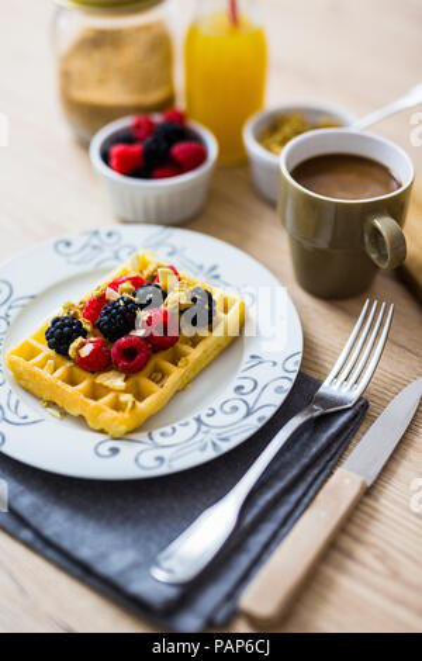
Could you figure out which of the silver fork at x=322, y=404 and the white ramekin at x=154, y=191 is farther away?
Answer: The white ramekin.
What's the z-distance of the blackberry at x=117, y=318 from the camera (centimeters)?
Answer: 53.5 cm.
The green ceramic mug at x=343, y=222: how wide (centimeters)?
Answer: 9.1 cm.
